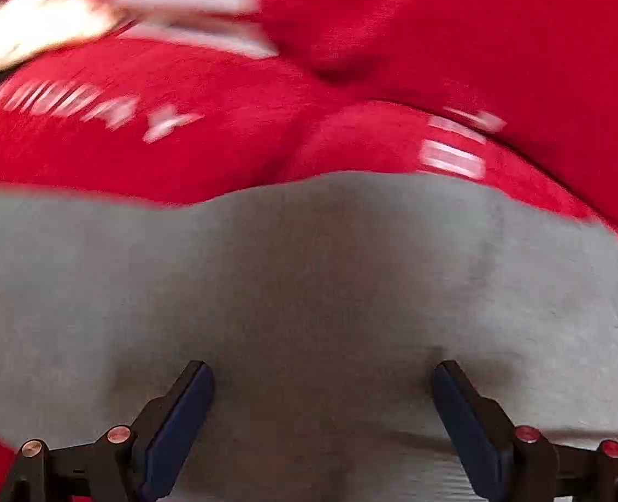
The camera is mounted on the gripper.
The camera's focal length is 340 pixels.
The estimated depth of point (394,329) from the camera is 11.9 cm.
Seen from the camera, point (439,337) lies at a depth of 11.8 cm.
Depth comparison of point (148,338) and point (181,421): the farther is point (148,338).
The camera is separated from point (152,468) by 6.0 cm.
From point (389,306) to point (148,338) it is 9.6 cm.
The camera is separated from point (389,306) by 12.3 cm.
